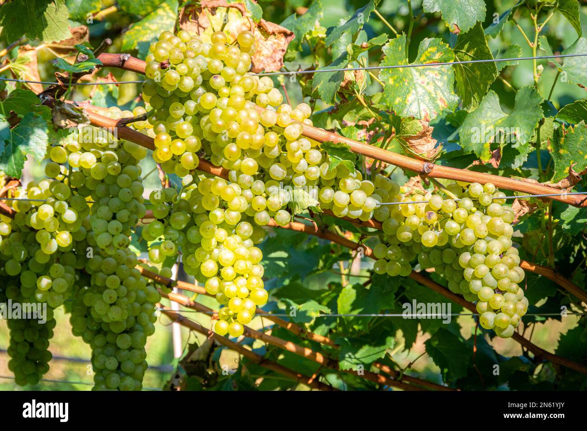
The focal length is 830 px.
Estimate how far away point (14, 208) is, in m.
0.777
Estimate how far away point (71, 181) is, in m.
0.726
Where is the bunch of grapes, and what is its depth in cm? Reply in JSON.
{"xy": [460, 249], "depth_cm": 72.0}
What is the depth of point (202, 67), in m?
0.668
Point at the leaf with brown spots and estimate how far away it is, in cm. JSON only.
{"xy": [418, 80], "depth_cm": 73.1}
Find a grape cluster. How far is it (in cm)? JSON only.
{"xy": [115, 321], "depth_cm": 76.9}
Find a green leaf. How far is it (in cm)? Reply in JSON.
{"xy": [473, 71], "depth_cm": 75.2}
